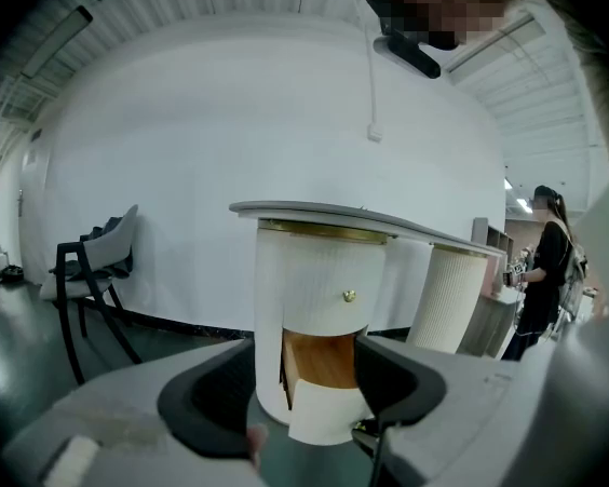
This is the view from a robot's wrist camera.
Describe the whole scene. A white desk or vanity with rounded, ribbed pedestals stands near a plain white wall, and its lower drawer is pulled open. A chair with dark cloth draped on it is to the left, and a person in black stands to the right. Dark gripper jaws reach in from the bottom of the view.
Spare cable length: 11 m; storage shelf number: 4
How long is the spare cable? 11 m
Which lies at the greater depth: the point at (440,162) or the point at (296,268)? the point at (440,162)
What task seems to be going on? Opening or closing a drawer
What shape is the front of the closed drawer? It is curved, bulging outward like part of a cylinder.
